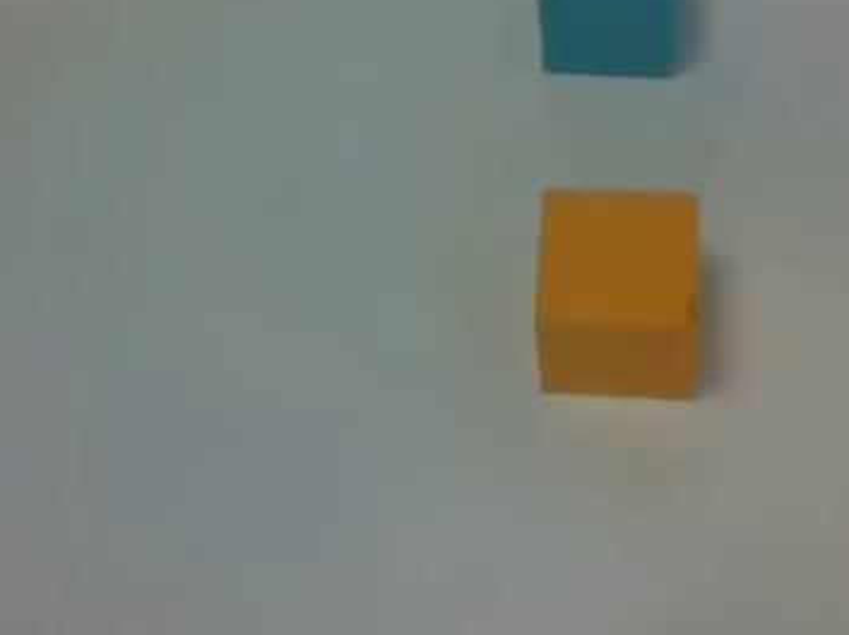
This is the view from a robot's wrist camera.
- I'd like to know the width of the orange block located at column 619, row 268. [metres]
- 0.038 m
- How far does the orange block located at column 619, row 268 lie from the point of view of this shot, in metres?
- 0.356 m
